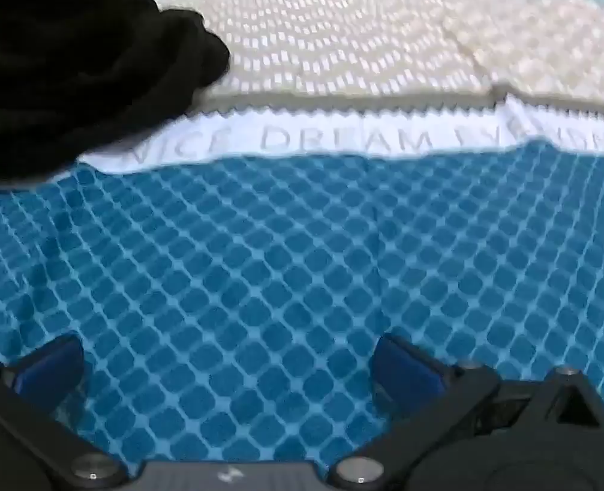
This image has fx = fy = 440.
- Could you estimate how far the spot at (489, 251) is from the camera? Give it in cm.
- 16.7 centimetres
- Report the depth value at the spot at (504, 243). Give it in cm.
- 17.0 centimetres
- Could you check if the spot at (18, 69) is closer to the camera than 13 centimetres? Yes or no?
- No
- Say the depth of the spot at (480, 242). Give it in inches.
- 6.7 inches
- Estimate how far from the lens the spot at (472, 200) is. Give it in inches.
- 7.3 inches
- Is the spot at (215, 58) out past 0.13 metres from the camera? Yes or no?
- Yes
